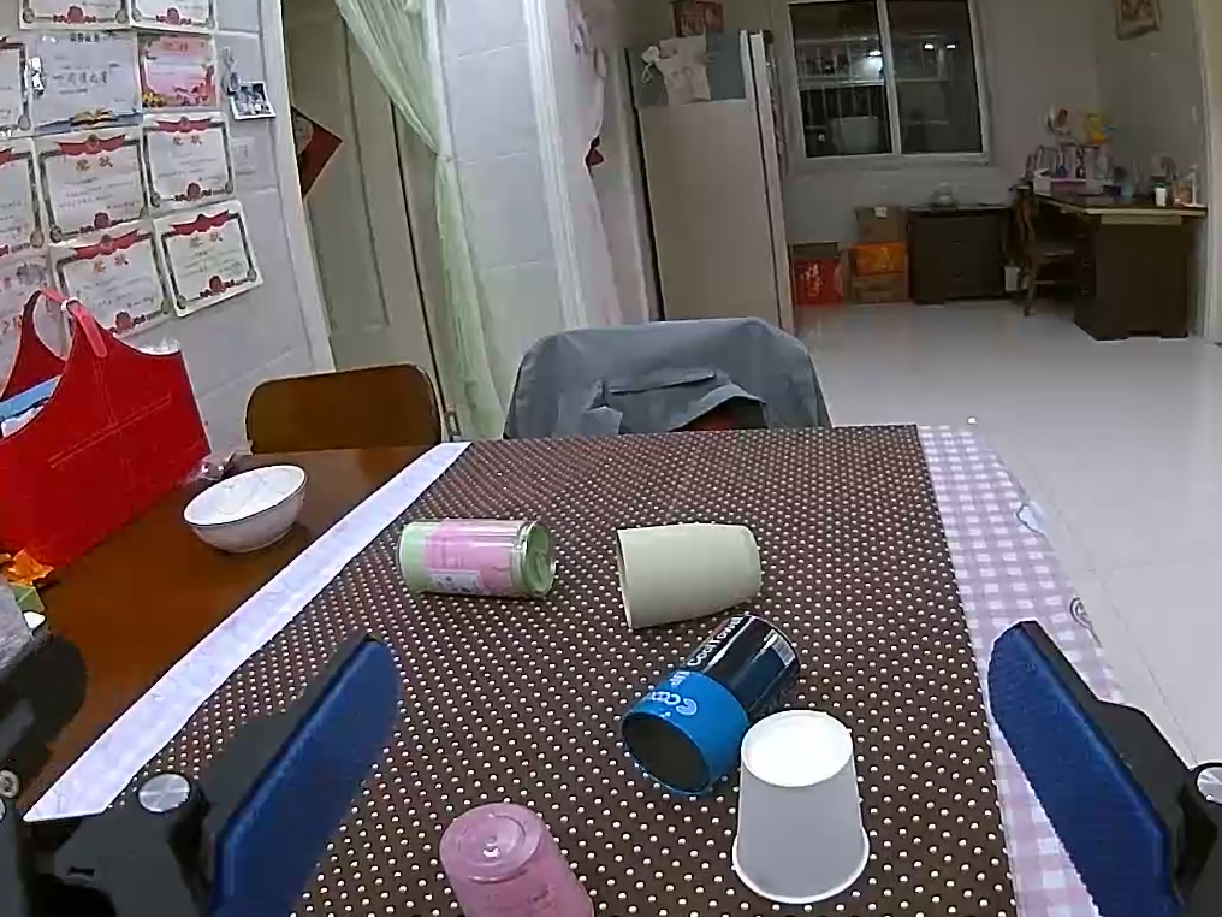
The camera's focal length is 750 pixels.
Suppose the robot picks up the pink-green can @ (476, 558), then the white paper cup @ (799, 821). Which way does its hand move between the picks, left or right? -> Right
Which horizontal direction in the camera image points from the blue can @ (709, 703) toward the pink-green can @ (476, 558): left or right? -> Left
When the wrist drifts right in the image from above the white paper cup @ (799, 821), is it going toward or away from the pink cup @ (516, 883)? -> Away from
